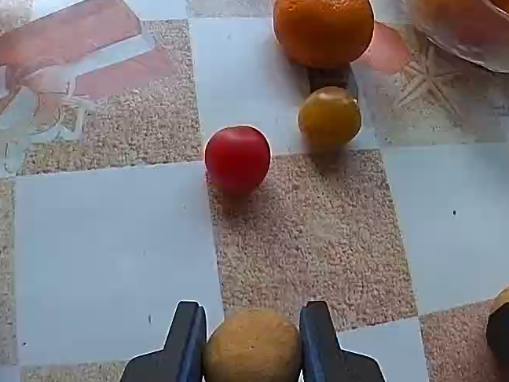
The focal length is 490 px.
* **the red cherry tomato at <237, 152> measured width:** 2.1 cm.
